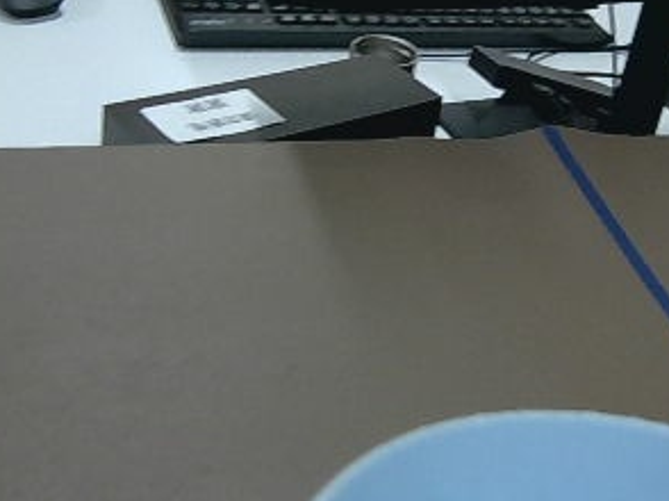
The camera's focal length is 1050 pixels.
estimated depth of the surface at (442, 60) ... 95.9 cm
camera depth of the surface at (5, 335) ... 46.5 cm
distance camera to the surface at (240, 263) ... 52.2 cm
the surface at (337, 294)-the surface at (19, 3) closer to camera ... the surface at (337, 294)
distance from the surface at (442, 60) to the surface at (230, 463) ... 61.4 cm
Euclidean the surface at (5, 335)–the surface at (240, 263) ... 11.0 cm
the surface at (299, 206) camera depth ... 56.6 cm
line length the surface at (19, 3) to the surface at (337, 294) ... 55.4 cm
